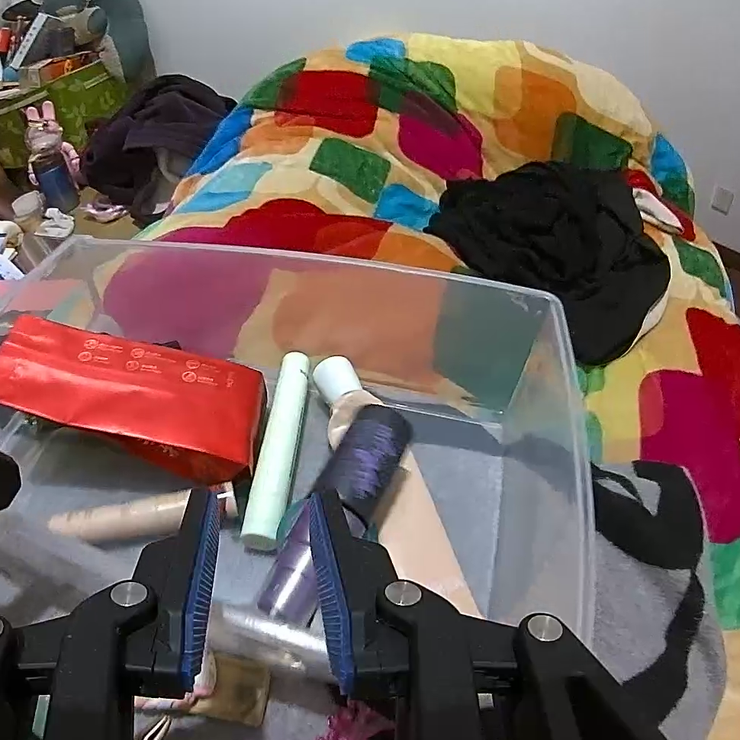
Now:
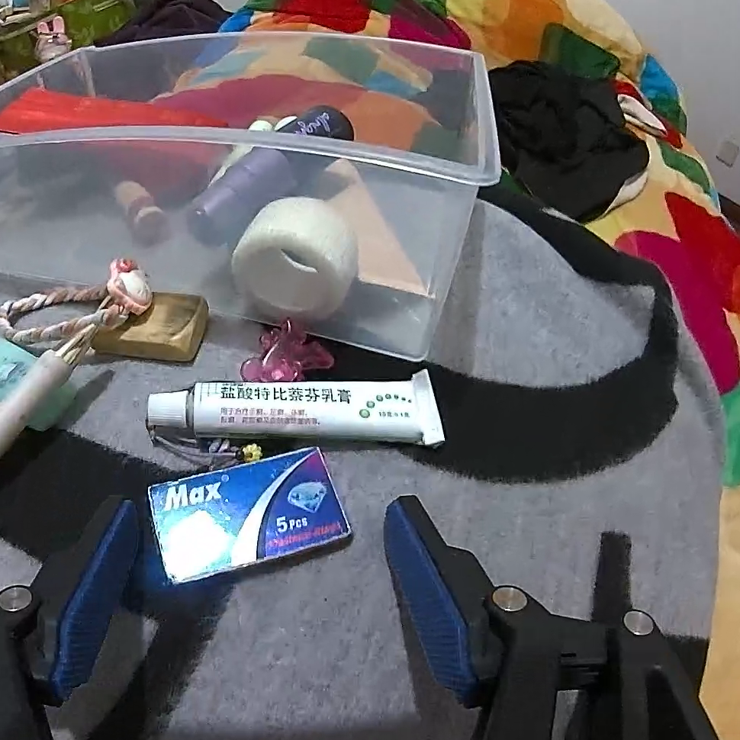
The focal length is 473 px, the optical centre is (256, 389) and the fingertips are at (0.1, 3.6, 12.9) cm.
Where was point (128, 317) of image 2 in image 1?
[198, 698]
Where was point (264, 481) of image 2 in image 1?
out of view
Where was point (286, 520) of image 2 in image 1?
out of view
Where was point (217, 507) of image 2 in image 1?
out of view
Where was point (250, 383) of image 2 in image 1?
out of view
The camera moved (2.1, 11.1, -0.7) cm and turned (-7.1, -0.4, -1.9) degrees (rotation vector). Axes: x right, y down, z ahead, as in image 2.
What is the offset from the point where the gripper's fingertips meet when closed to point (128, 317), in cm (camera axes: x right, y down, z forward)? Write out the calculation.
In image 1: (198, 698)
Lens distortion: too large to triangulate
Depth ~ 15.8 cm
Right of the camera ~ -4.4 cm
Down from the camera ~ -2.5 cm
Offset = (right, down, depth) - fingertips = (-4.4, -2.5, 15.8) - (0.1, 3.6, 12.9) = (-4.5, -6.1, 2.9) cm
Would the fingertips close on that exact spot? no
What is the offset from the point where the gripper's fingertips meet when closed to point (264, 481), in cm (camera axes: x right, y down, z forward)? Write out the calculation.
In image 1: out of view, so can't triangulate
Depth ~ 12.1 cm
Right of the camera = (x - centre x) * depth / focal length = (264 - 256) * 12.1 / 473 = 0.2 cm
Down from the camera = (y - centre y) * depth / focal length = (481 - 389) * 12.1 / 473 = 2.4 cm
Offset = (right, down, depth) - fingertips = (0.2, 2.4, 12.1) - (0.1, 3.6, 12.9) = (0.1, -1.2, -0.8) cm
Would the fingertips close on that exact spot? maybe
